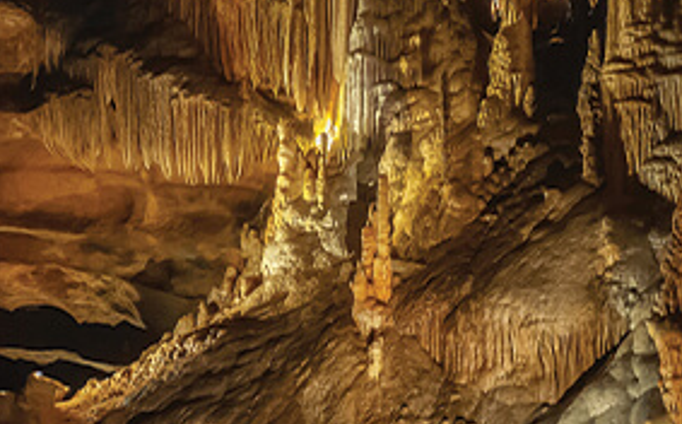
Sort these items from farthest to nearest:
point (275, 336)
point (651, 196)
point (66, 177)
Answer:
point (66, 177)
point (275, 336)
point (651, 196)

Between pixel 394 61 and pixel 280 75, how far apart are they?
183 cm

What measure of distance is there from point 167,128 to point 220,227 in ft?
9.99

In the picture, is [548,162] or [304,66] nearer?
[548,162]

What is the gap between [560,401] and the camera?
10234mm

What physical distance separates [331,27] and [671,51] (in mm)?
3972

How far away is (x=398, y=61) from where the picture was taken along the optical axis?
41.7 ft

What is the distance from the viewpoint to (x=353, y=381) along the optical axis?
11.5 metres

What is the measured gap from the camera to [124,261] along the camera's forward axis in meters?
17.5

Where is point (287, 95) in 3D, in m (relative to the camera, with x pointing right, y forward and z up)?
(-0.56, 14.17, 1.24)

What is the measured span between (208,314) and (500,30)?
4345 mm

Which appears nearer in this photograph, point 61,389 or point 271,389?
point 271,389

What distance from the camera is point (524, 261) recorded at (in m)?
10.8

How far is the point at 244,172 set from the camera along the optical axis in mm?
14539

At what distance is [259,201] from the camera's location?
673 inches

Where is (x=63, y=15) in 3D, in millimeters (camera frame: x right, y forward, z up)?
(-3048, 14806, 2167)

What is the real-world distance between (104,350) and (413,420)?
357 inches

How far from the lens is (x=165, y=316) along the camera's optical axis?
18144 mm

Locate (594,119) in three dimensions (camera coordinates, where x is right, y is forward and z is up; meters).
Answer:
(2.14, 11.13, 0.78)

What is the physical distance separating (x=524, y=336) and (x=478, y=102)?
297 centimetres

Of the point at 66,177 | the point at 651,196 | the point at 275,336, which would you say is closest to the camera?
the point at 651,196

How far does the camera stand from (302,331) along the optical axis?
1239 cm

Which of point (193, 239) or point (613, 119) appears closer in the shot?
point (613, 119)
